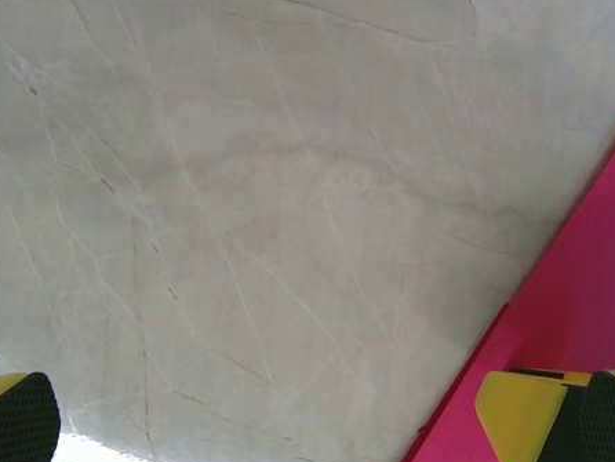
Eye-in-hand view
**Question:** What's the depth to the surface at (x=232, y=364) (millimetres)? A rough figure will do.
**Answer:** 183 mm

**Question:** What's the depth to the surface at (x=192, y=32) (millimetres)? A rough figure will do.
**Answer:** 158 mm

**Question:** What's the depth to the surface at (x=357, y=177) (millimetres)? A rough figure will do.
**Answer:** 186 mm

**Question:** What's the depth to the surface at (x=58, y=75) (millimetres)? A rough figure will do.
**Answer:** 148 mm

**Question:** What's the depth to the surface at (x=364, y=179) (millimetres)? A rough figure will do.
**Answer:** 187 mm

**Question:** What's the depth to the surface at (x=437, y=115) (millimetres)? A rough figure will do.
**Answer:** 192 mm

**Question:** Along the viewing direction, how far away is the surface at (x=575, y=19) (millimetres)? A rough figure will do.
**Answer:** 205 mm

